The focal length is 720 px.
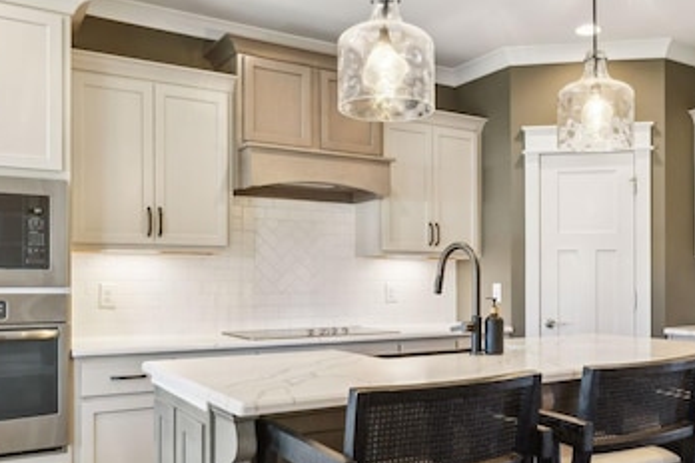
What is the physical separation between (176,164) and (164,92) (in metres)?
0.37

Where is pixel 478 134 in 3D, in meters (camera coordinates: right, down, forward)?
(0.90, -0.66, 4.94)

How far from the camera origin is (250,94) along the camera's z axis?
418 centimetres

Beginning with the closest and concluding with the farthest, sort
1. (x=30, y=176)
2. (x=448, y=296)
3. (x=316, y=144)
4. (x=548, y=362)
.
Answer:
(x=548, y=362) < (x=30, y=176) < (x=316, y=144) < (x=448, y=296)

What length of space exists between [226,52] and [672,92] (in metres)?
2.75

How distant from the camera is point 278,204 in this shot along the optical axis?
4613 mm

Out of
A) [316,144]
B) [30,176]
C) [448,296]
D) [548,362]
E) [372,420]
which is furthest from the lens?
[448,296]

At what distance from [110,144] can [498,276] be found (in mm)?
2453

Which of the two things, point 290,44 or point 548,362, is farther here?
point 290,44

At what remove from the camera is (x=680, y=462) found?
205 cm

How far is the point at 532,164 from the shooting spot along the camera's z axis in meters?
4.65

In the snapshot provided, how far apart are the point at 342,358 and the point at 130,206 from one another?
190 cm

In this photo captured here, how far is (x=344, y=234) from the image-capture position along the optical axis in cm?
481

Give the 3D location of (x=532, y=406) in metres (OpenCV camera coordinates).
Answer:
(0.44, 0.42, 1.66)

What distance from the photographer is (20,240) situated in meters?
3.38

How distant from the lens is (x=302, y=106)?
4.29 m

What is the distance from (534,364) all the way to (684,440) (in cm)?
52

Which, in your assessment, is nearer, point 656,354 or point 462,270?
point 656,354

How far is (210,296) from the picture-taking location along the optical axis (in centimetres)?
437

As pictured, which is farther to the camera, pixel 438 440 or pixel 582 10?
pixel 582 10

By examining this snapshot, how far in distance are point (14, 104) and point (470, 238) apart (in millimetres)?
2730

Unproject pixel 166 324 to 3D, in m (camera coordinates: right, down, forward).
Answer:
(-1.01, 0.54, 4.26)

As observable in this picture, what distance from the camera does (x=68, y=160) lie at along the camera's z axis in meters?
3.53
